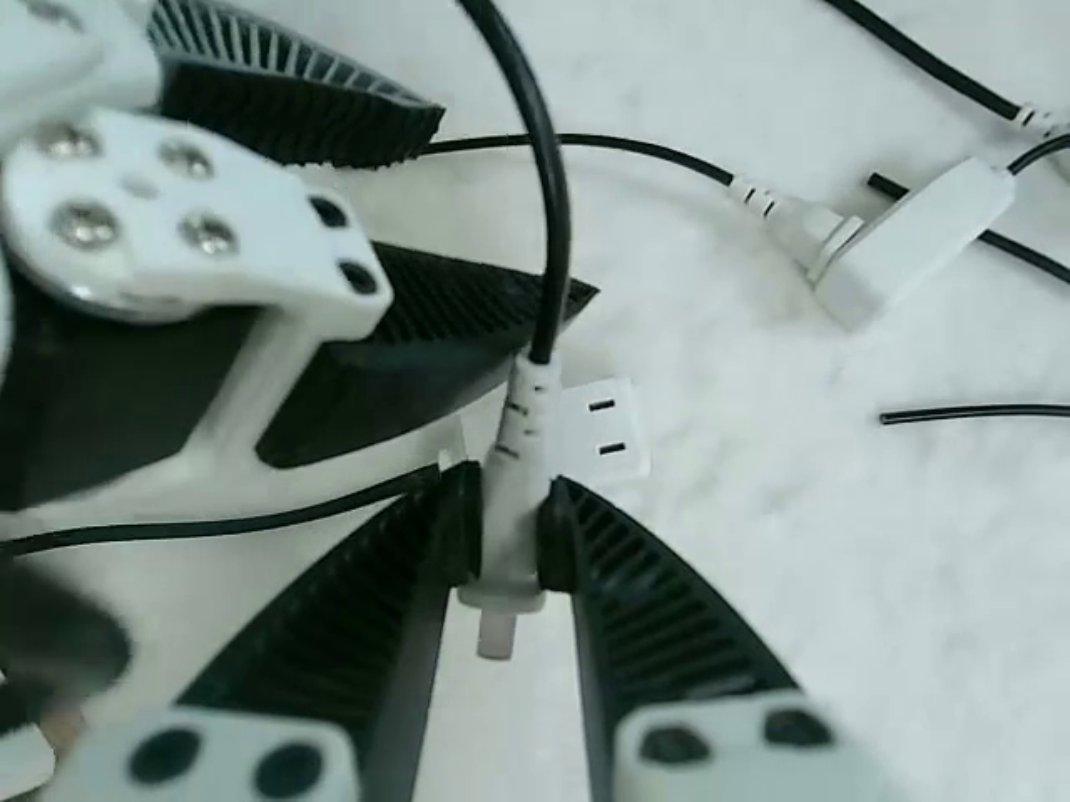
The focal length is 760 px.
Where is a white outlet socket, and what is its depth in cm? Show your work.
Location: (596, 426)
Endpoints: (588, 384), (607, 484)
Span in the image = sqrt((607 - 588)^2 + (484 - 384)^2) = 102 px
True span ≈ 3.0 cm
Distance from the camera = focal length * true span / span in the image = 760 * 3.0 / 102 = 22.4 cm
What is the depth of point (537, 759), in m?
0.199
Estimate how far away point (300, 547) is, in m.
0.219
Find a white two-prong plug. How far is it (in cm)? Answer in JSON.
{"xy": [499, 585], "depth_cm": 13.1}
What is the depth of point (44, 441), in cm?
8.3
